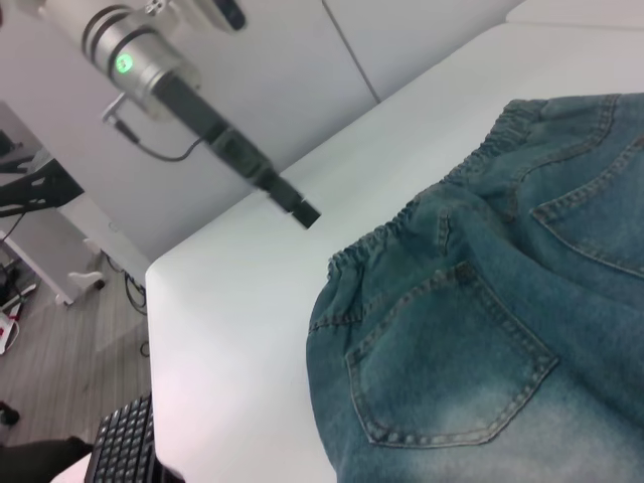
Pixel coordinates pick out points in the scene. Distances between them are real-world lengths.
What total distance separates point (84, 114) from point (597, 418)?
649 millimetres

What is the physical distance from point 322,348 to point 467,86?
41.5 centimetres

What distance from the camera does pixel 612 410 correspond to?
0.307 m

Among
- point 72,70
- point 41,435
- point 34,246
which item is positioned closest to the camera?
point 72,70

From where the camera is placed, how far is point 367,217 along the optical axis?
0.610 meters

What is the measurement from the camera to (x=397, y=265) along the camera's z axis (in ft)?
1.663

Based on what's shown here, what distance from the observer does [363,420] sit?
38.3 centimetres

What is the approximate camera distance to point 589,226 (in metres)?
0.417

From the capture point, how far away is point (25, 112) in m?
0.709

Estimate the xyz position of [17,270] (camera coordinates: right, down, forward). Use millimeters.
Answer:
(-1656, 139, 3289)

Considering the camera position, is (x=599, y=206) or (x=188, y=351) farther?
(x=188, y=351)

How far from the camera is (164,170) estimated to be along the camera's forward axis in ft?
2.642

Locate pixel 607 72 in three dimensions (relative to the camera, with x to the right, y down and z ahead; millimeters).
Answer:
(263, -161, 579)

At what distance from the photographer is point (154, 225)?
834 mm

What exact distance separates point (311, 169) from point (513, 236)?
39.9 centimetres

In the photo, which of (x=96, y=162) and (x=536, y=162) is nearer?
(x=536, y=162)

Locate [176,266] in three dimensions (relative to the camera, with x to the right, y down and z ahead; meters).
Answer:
(-0.194, 0.028, 0.785)

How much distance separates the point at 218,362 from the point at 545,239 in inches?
11.76

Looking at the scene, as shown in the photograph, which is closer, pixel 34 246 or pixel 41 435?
pixel 41 435

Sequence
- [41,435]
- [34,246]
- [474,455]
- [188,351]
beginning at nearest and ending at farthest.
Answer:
1. [474,455]
2. [188,351]
3. [41,435]
4. [34,246]

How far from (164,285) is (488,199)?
0.433 m

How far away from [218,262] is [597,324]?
48.4cm

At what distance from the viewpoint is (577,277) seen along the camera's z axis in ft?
1.275
